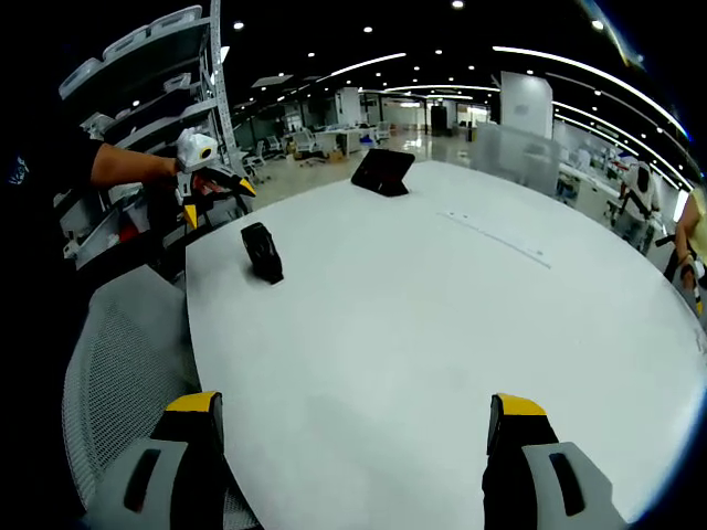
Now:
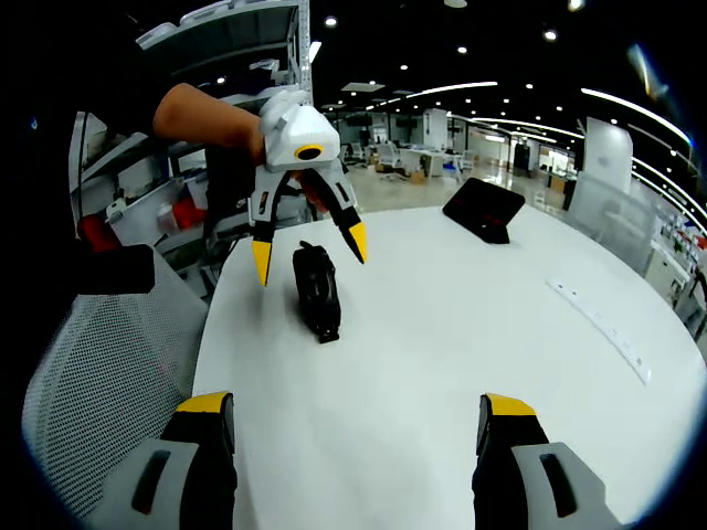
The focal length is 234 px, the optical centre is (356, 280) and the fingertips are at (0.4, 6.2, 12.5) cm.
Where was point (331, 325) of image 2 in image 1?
[276, 271]
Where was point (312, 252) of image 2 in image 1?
[252, 227]
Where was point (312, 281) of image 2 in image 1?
[257, 242]
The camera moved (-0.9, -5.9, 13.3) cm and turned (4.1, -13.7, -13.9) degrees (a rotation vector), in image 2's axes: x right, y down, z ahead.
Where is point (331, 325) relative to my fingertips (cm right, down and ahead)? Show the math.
In image 1: (276, 271)
Lens distortion: small
With the camera's turn undone = (276, 271) rotated by (-4.1, 13.7, 13.9) degrees = (337, 276)
Shift in y = 276 − 325 = -49 px
Pixels from centre = 276 − 280 = -4 px
Depth = (focal length × move down − pixels from centre × move ahead) ÷ shift = (234 × (-5.9) − (-4) × 13.3) ÷ (-49) = (-1380.6 − (-53.2)) ÷ (-49) = -1327.4 ÷ (-49) = 27.1 cm
Right of the camera = (x − centre x) × depth ÷ focal length = (331 − 356) × 27.1 ÷ 234 = -2.9 cm
Down from the camera = (y − centre y) × depth ÷ focal length = (325 − 280) × 27.1 ÷ 234 = 5.2 cm
From the fingertips = (right, down, depth) − fingertips = (-2.9, 5.2, 27.1) − (0.4, 6.2, 12.5) = (-3.3, -1.0, 14.6) cm
If I closed now, would that point be between the fingertips? no
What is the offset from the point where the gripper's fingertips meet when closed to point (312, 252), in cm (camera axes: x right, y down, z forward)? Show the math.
In image 1: (252, 227)
Lens distortion: too large to triangulate
Estimated depth ≈ 28.1 cm
Right of the camera ≈ -5.4 cm
Down from the camera ≈ -3.5 cm
From the fingertips = (right, down, depth) − fingertips = (-5.4, -3.5, 28.1) − (0.4, 6.2, 12.5) = (-5.8, -9.7, 15.6) cm
If I closed now, would that point be between the fingertips? no
